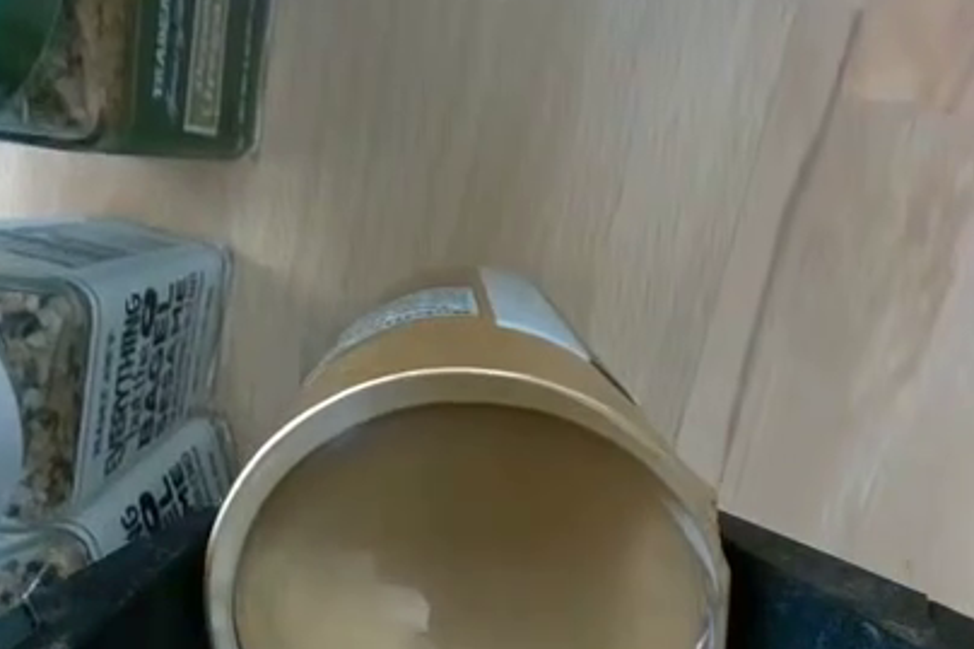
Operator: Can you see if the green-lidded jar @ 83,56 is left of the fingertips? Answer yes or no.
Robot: Yes.
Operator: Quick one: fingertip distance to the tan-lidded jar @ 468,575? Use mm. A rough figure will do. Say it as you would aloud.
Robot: Twenty-four millimetres.
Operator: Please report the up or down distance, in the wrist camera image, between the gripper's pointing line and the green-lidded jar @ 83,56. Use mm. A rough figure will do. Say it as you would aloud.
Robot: Up by sixty-three millimetres.
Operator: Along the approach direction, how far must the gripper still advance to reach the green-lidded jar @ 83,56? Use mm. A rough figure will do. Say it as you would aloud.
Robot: Thirteen millimetres.
